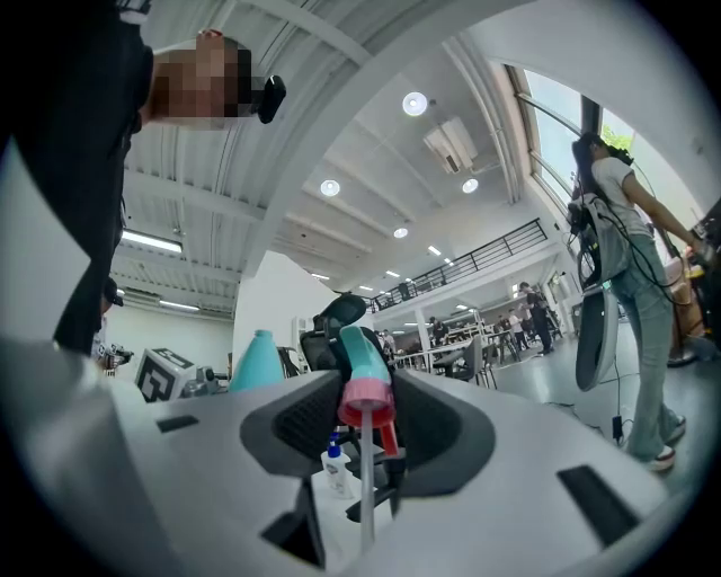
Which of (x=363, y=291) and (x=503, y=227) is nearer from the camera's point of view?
(x=503, y=227)

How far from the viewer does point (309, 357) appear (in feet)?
4.13

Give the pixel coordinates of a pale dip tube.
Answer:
[366,484]

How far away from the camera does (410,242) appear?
257.35 inches

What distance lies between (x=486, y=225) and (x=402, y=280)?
3.81 meters

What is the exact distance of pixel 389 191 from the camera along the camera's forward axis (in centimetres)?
510.6

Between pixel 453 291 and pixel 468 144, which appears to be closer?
pixel 468 144

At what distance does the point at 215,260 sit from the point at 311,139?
9.278 ft

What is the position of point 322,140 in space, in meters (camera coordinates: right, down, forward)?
(-0.361, -1.200, 1.108)

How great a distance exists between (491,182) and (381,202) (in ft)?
12.45

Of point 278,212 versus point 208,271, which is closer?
point 278,212

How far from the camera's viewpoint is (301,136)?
117.8 cm

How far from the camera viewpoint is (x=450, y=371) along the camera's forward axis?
2.665 feet

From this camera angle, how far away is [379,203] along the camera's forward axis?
5.53m

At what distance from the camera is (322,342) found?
4.027ft

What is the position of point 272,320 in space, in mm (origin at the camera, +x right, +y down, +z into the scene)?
(-1895, 654, 3111)

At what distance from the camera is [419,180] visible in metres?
4.76

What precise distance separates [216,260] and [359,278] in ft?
19.45
